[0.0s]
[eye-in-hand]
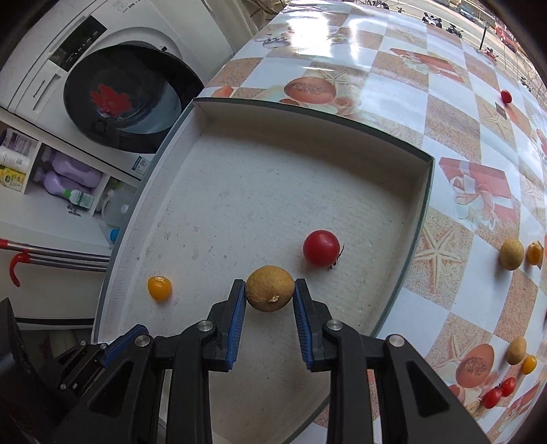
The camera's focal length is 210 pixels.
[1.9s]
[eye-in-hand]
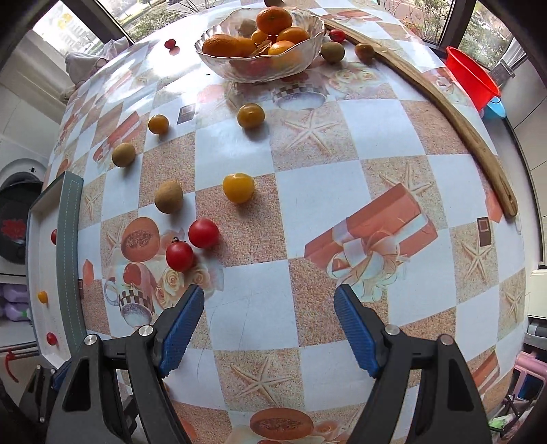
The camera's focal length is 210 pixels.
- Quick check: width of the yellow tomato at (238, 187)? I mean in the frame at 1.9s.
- 22 mm
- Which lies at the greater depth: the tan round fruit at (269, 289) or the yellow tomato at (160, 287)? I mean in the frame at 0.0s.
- the yellow tomato
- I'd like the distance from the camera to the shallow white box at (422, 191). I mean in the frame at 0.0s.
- 101 mm
